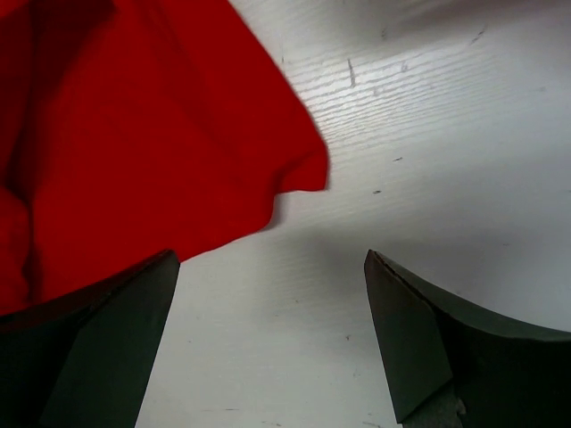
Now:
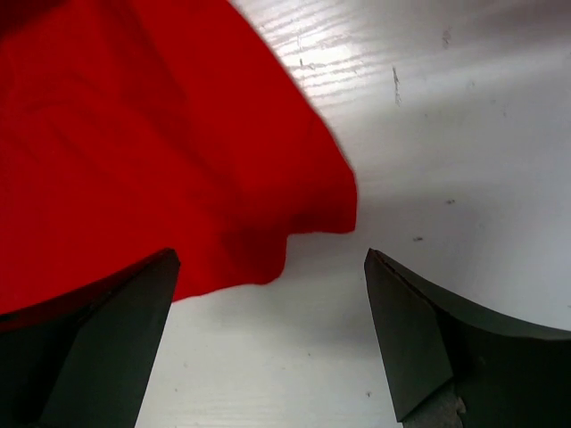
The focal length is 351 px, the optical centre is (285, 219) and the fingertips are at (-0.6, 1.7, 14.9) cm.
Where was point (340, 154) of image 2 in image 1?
[313, 127]
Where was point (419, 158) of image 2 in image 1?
[372, 127]
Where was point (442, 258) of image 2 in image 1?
[398, 207]
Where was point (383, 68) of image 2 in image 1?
[340, 59]
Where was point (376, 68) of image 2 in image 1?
[336, 60]
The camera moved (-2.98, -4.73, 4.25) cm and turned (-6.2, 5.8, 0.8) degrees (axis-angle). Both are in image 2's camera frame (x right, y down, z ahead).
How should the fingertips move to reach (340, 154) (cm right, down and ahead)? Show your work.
Match in image 1: (313, 127)
Lens distortion: small
Without the rotation = (313, 127) rotated by (6.2, -5.8, -0.8) degrees = (276, 85)
Parallax in y = 85 - 154 = -69 px
Pixels from centre = 85 - 219 = -134 px
Depth = (focal length * move down - pixels from centre * move ahead) / parallax = (351 * (-4.73) - (-134) * 4.25) / (-69) = (-1660.23 - (-569.5)) / (-69) = -1090.73 / (-69) = 15.8 cm
Right of the camera = (x - centre x) * depth / focal length = (340 - 285) * 15.8 / 351 = 2.5 cm
Down from the camera = (y - centre y) * depth / focal length = (154 - 219) * 15.8 / 351 = -2.9 cm
Offset = (right, down, depth) - fingertips = (2.5, -2.9, 15.8) - (-0.6, 1.7, 14.9) = (3.1, -4.6, 0.9) cm
Would the fingertips close on that exact spot? no
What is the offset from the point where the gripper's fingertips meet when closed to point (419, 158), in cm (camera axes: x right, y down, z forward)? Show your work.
Match in image 1: (372, 127)
Lens distortion: small
Without the rotation = (372, 127) rotated by (6.2, -5.8, -0.8) degrees = (336, 86)
Parallax in x = 336 - 419 = -83 px
Pixels from centre = 336 - 285 = 51 px
Depth = (focal length * move right - pixels from centre * move ahead) / parallax = (351 * (-2.98) - 51 * 4.25) / (-83) = (-1045.98 - 216.75) / (-83) = -1262.73 / (-83) = 15.2 cm
Right of the camera = (x - centre x) * depth / focal length = (419 - 285) * 15.2 / 351 = 5.8 cm
Down from the camera = (y - centre y) * depth / focal length = (158 - 219) * 15.2 / 351 = -2.6 cm
Offset = (right, down, depth) - fingertips = (5.8, -2.6, 15.2) - (-0.6, 1.7, 14.9) = (6.4, -4.3, 0.3) cm
Would the fingertips close on that exact spot? no
